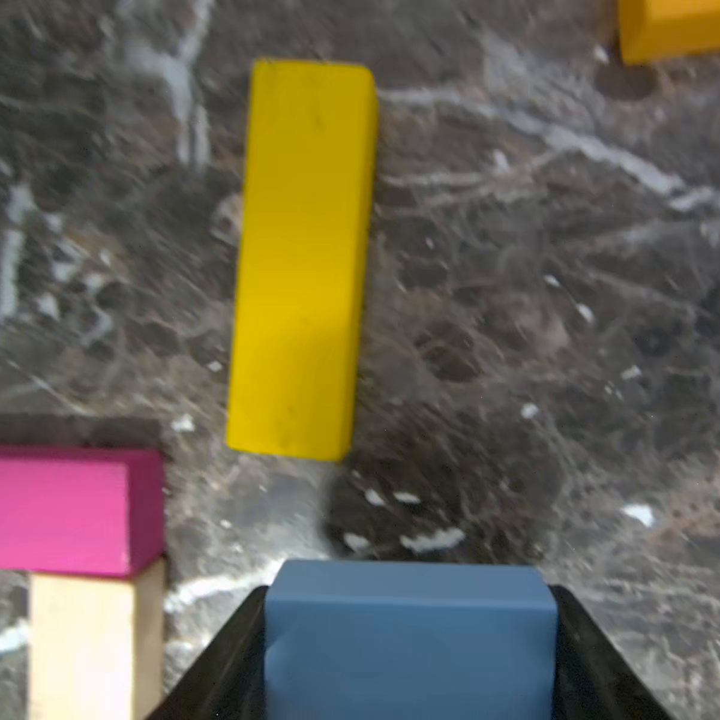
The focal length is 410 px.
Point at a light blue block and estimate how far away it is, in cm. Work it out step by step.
Position in the image: (394, 641)
Edge pixels: (266, 640), (555, 640)
Span in the image = 555 - 266 = 289 px
Physical span ≈ 6.0 cm
Distance = focal length × physical span / span in the image = 410 × 6.0 / 289 = 8.5 cm
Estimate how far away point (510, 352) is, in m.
0.11
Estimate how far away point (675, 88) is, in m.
0.11
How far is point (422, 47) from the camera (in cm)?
11.1
